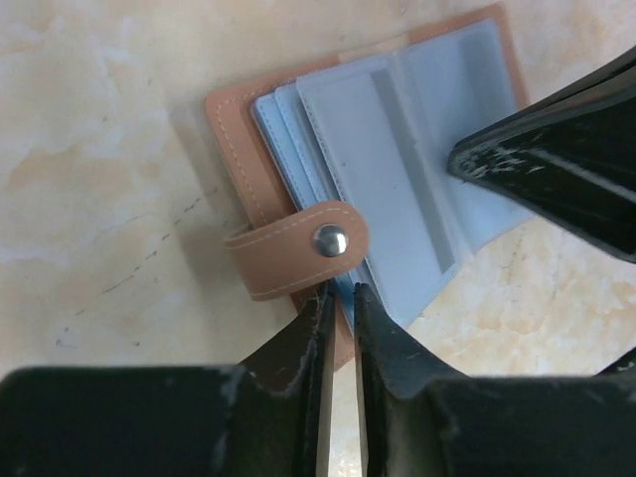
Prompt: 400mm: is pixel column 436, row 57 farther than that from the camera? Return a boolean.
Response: False

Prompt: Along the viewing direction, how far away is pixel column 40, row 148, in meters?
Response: 0.129

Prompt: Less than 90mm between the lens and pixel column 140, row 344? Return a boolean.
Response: False

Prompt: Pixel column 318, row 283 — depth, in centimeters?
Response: 14.0

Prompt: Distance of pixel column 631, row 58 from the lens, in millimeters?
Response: 135

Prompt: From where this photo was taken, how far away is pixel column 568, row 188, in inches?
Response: 6.2

